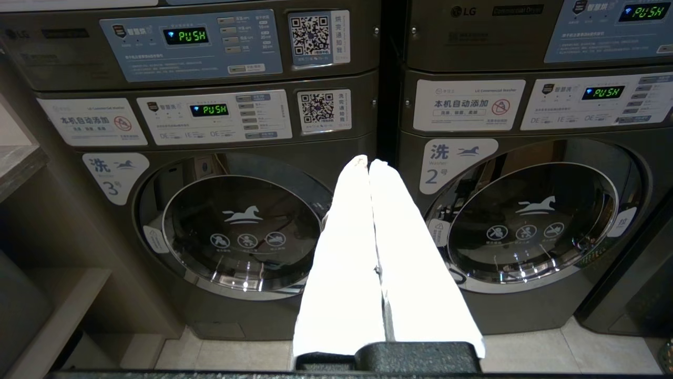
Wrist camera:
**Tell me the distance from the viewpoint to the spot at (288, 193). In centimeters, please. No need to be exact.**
approx. 82 cm

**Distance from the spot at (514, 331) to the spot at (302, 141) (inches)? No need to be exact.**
approx. 42 in

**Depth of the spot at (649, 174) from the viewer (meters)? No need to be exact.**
approx. 0.78 m

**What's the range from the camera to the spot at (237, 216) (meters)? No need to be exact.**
approx. 0.87 m

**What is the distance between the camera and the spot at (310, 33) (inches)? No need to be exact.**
approx. 23 in

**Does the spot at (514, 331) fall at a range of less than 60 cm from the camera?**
no

